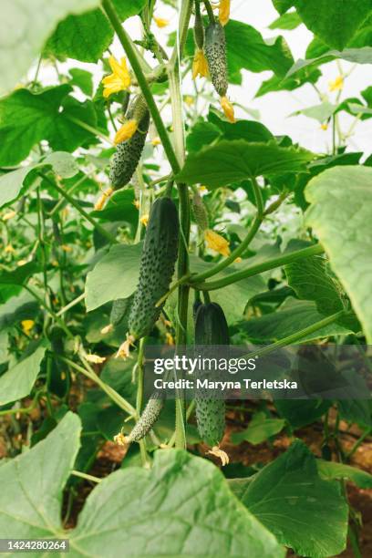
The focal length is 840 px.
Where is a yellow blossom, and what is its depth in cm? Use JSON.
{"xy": [116, 77], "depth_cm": 73.6}
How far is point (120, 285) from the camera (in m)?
0.851
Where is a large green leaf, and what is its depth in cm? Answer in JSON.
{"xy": [241, 161], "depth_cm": 63.3}
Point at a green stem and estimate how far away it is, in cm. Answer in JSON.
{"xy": [258, 268], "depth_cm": 68.1}
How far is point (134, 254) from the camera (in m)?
0.919
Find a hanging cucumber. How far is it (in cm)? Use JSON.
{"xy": [206, 405], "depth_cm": 72.6}
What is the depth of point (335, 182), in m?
0.583
